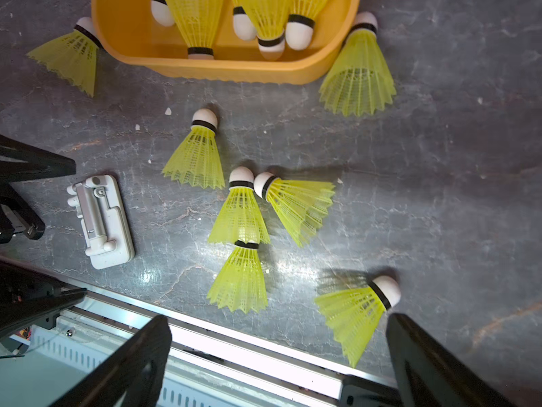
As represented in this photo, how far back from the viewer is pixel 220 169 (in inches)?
9.56

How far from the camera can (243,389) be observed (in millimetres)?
287

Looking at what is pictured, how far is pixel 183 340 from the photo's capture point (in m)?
0.307

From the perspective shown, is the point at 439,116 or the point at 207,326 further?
the point at 207,326

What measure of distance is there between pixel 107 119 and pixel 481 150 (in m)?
0.428

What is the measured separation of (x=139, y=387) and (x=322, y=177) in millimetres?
211

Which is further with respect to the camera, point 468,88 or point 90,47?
point 90,47

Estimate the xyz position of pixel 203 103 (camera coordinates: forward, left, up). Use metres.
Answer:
(0.271, 0.079, 0.111)

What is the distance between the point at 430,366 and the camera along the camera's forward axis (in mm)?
68

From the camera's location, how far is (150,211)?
0.992 ft

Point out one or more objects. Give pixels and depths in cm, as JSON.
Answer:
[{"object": "loose shuttlecocks", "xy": [196, 155], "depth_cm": 23.1}]

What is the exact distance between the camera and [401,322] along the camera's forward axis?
0.086 meters

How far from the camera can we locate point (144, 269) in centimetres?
31.3

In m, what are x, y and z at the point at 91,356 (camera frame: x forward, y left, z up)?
(0.347, 0.263, -0.209)

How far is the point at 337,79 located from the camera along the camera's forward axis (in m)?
0.192

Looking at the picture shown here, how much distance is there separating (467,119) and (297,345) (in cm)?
27.9

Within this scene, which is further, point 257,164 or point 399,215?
point 257,164

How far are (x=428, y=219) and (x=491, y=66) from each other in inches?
5.45
